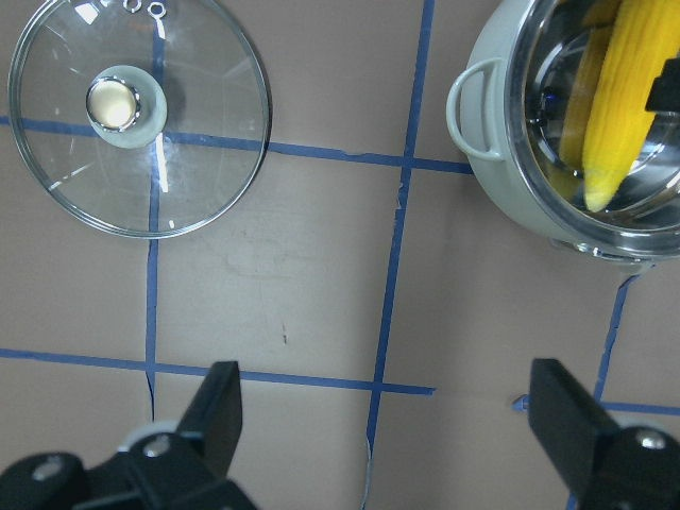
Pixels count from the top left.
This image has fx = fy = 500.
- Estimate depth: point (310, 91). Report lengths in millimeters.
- Roughly 464 mm from the viewpoint.
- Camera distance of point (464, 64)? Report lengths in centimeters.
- Maybe 46.2 cm.
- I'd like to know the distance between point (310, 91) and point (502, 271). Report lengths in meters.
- Roughly 0.259 m in a straight line.
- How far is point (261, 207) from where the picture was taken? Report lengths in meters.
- Approximately 0.486 m.
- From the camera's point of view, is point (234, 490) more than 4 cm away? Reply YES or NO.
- YES
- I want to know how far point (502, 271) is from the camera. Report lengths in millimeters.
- About 506 mm.
